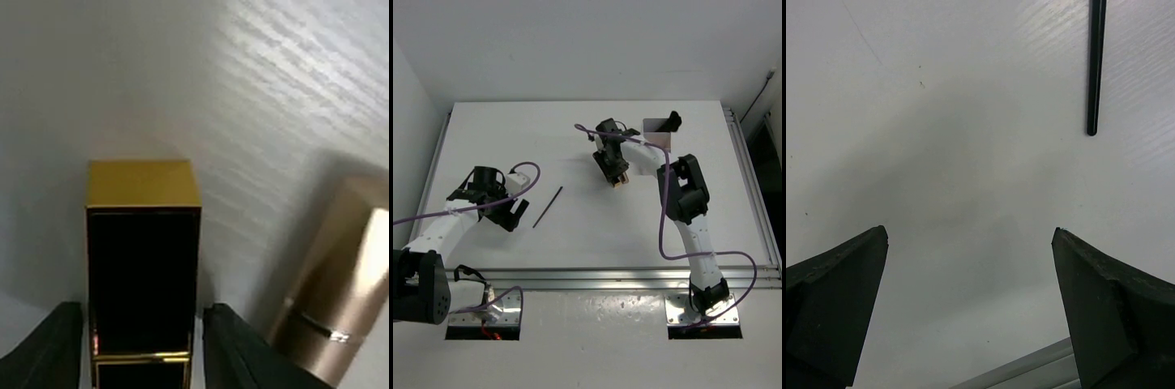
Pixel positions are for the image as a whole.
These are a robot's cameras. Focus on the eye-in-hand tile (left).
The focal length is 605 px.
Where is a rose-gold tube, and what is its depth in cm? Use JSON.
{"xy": [348, 279], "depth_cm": 12.6}
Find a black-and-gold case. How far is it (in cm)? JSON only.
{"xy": [141, 256], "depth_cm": 12.1}
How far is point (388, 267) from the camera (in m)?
0.125
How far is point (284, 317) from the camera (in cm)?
14.3
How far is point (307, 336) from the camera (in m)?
0.135
